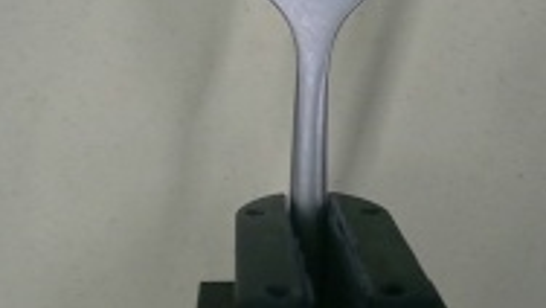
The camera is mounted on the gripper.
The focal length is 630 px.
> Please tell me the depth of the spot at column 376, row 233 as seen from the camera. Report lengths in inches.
3.4 inches
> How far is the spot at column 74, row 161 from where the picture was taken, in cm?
14.2 centimetres
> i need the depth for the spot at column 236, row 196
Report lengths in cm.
14.4 centimetres
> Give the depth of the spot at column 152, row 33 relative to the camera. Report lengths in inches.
5.7 inches
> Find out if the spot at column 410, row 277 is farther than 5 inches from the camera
no
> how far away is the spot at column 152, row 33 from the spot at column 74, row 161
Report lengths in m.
0.034 metres
